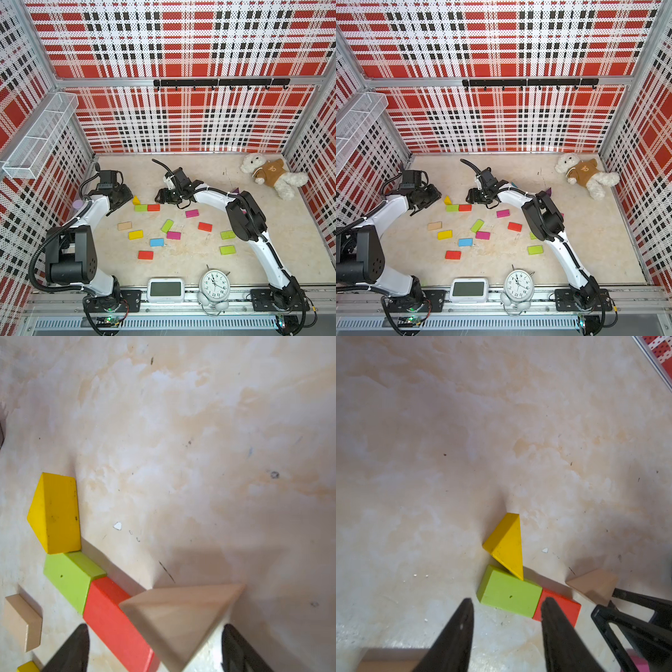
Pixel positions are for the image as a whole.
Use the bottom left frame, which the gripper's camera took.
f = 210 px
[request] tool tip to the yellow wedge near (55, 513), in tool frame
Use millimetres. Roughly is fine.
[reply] Left by 74 mm, up by 20 mm, forward by 82 mm.
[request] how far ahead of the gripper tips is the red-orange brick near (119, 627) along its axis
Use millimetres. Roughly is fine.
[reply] ~24 mm.
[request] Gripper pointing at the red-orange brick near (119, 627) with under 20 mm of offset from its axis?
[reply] No.
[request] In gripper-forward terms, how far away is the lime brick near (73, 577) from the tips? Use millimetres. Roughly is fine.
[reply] ~58 mm.
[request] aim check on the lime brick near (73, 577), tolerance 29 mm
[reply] No.
